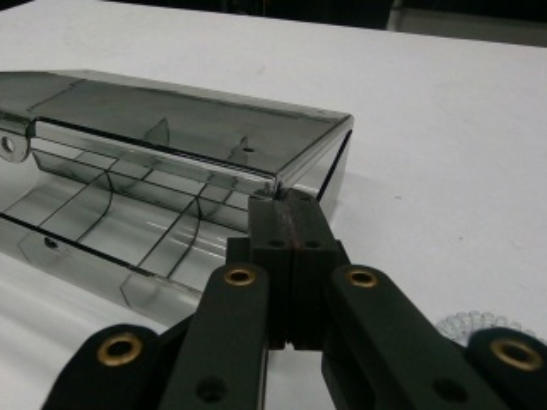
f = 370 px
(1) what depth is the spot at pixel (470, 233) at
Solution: ~20.4 centimeters
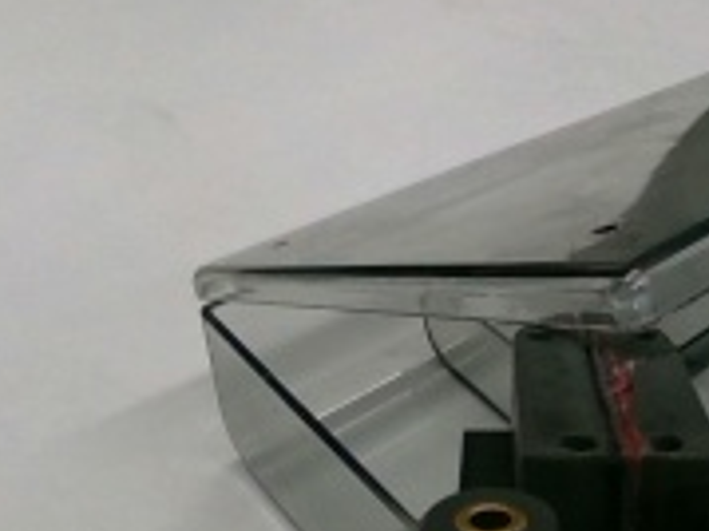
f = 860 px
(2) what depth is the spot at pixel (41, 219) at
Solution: ~28.8 centimeters
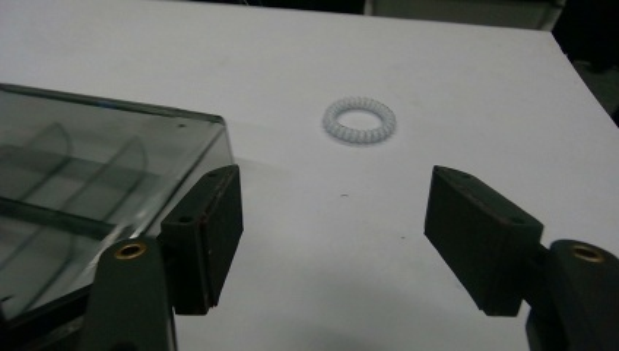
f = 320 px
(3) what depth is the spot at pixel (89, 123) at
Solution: ~18.6 centimeters
